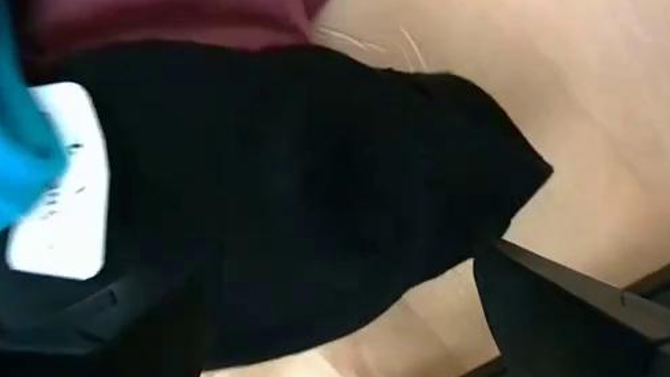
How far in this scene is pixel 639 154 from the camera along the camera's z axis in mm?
164

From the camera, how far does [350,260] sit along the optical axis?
141mm

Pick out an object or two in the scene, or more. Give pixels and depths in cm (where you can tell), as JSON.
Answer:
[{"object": "black garment", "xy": [315, 192], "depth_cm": 13.4}, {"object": "white tag", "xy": [63, 185]}]

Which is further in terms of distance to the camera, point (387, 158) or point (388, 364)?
point (388, 364)

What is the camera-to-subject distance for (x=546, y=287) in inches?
3.18

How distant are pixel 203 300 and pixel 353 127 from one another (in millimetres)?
72

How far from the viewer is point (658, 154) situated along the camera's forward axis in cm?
16.3

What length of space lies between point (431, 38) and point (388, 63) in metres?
0.017

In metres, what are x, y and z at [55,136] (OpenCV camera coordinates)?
(-0.075, -0.014, 0.113)

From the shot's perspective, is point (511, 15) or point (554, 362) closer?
point (554, 362)

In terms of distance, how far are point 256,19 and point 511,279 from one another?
4.39 inches

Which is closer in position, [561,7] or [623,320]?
[623,320]

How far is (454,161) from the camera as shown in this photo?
14.1cm

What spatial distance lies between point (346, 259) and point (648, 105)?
119mm

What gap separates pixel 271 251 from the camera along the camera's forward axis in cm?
13.5

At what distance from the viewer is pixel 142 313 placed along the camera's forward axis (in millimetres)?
62

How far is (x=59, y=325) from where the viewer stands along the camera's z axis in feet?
0.193

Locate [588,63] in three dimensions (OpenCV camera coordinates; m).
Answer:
(0.087, -0.043, 0.154)
